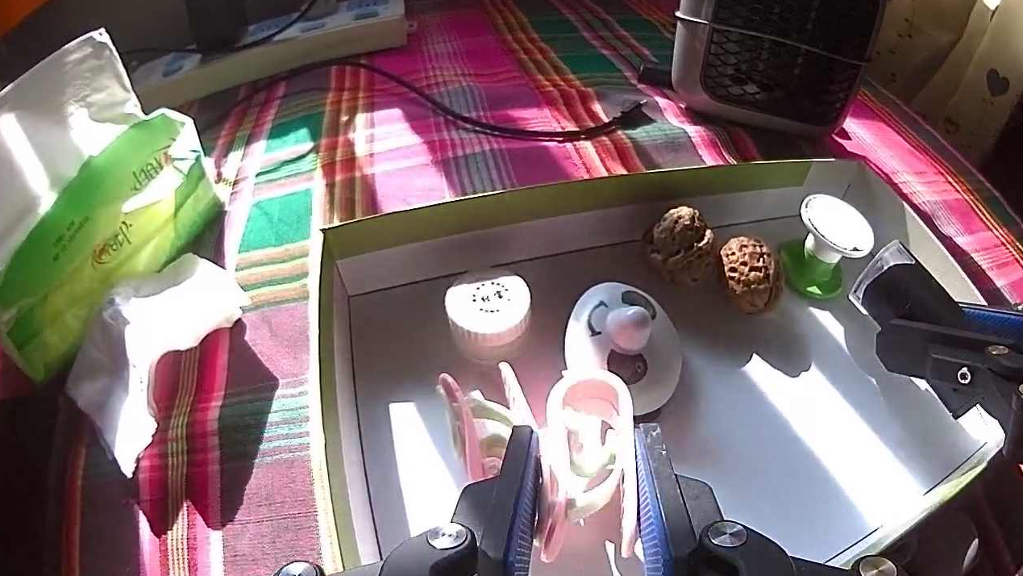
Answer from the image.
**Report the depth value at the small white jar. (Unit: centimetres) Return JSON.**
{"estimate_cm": 15.2}

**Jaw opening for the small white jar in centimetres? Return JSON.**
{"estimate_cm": 2.5}

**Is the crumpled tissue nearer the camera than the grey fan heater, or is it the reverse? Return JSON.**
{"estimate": "crumpled tissue"}

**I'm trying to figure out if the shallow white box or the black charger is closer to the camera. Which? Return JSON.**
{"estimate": "shallow white box"}

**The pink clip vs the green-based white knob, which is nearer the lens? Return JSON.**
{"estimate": "pink clip"}

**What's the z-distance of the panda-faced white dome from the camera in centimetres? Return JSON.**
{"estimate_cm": 14.7}

